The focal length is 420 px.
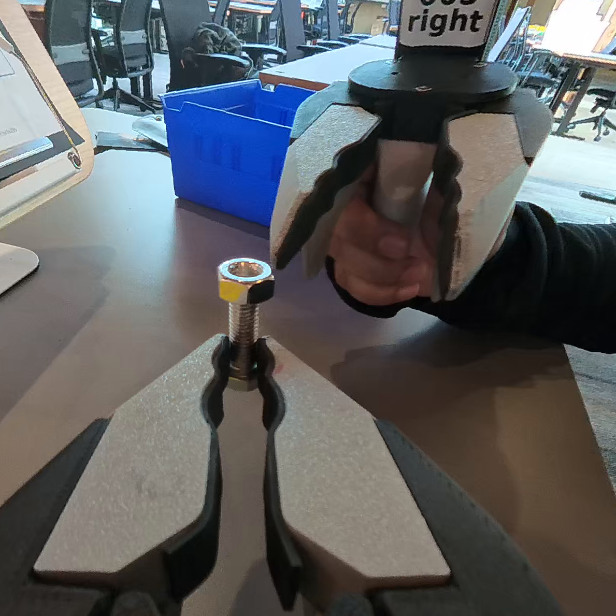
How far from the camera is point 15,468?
18.3 centimetres

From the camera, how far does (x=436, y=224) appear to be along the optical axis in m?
0.230

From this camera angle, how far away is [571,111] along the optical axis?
565.0 centimetres

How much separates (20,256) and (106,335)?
13.4 cm

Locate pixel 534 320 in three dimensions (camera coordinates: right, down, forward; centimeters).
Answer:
(17.2, 1.6, 36.1)

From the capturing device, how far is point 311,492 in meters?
0.073

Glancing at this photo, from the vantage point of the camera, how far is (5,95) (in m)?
0.275

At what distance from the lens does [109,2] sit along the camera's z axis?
11.103 ft

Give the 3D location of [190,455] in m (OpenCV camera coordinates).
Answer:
(-0.024, 0.031, 0.079)

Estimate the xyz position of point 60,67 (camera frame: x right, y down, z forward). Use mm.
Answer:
(-1388, -1291, 2366)

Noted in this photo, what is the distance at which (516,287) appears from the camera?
34.1cm

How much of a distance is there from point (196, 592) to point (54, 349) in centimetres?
18.9

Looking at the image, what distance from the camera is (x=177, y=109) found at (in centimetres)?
48.4

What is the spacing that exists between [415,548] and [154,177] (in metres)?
0.581

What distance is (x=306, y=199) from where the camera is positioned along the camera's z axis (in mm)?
150
